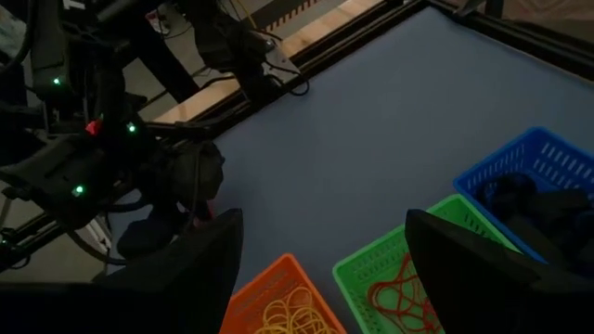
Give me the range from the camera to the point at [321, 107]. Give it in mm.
Depth: 537 mm.
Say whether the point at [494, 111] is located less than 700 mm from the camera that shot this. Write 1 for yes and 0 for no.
1
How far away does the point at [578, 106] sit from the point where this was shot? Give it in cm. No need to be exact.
About 38 cm.
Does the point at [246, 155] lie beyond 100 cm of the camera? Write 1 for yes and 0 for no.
0
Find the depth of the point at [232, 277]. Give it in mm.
96 mm from the camera.
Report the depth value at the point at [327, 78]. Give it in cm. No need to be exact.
58 cm.
